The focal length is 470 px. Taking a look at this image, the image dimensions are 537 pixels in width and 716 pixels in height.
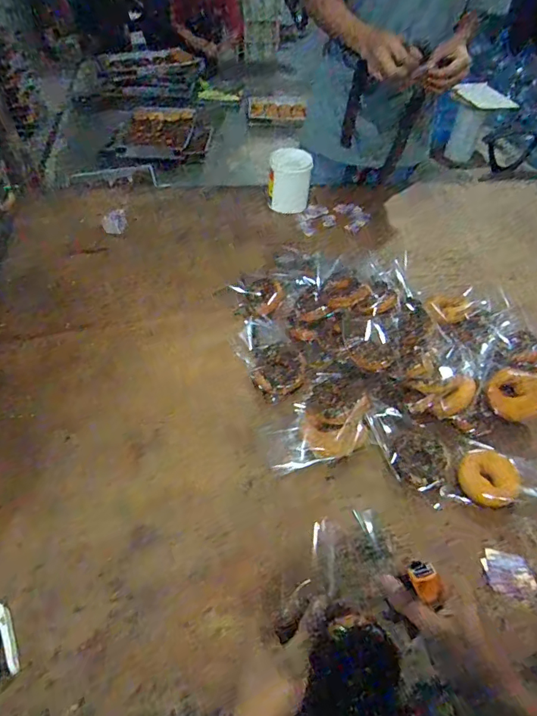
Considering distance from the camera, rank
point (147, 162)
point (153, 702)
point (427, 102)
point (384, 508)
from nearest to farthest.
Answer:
point (153, 702) < point (384, 508) < point (427, 102) < point (147, 162)

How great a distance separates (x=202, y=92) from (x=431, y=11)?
0.650 metres

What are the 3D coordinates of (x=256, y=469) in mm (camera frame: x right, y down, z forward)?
(-19, 172, 728)

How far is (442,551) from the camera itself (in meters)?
0.670

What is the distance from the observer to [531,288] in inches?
46.47

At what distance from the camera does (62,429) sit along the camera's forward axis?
0.792 m

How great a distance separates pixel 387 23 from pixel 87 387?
112.2 cm

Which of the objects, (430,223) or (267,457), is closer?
(267,457)

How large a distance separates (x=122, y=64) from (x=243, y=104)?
0.375 metres

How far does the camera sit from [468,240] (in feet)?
4.107

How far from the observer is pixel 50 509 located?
70.1 centimetres

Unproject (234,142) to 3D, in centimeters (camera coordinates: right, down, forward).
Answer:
(-10.2, -64.5, 140.1)

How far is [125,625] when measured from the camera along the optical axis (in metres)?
0.589

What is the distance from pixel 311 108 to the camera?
1329 millimetres

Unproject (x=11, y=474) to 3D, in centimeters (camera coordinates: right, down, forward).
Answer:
(-40.4, 18.3, 73.8)

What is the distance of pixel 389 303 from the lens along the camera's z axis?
32.47 inches

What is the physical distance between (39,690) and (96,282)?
799 mm

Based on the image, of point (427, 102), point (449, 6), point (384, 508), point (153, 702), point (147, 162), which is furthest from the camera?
point (147, 162)

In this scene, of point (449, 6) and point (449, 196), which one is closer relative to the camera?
point (449, 6)

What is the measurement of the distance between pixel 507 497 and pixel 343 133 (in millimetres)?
1070

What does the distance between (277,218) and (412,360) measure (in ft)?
2.107

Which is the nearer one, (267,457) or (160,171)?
(267,457)

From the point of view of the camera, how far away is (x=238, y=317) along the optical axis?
0.961m
